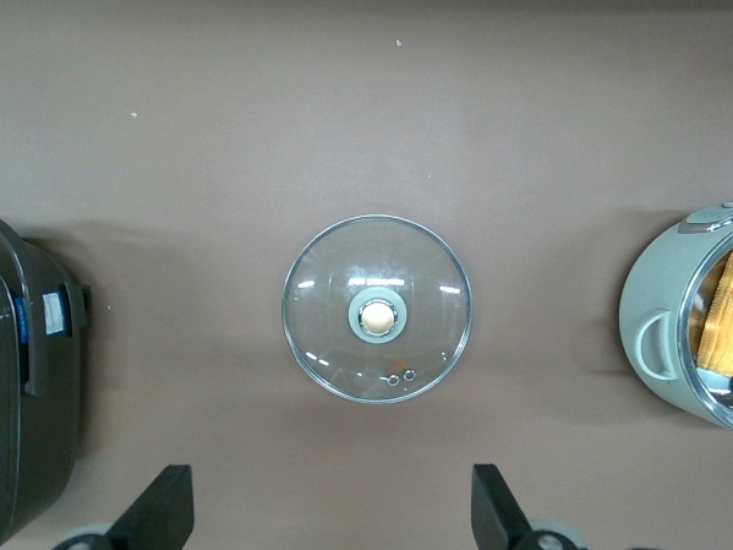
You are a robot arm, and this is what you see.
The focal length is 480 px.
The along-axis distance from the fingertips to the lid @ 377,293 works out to 41.4cm.
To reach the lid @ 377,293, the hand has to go right.
